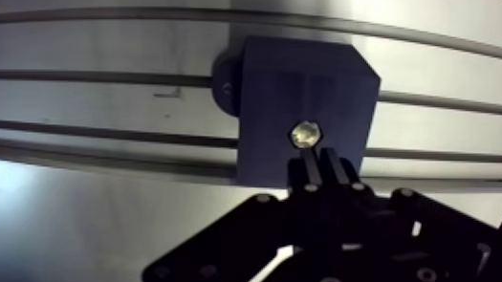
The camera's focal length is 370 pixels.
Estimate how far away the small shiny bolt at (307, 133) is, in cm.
20.4
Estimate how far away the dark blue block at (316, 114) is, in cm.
20.3
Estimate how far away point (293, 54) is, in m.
0.210
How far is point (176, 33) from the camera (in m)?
0.247
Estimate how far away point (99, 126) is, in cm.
28.3
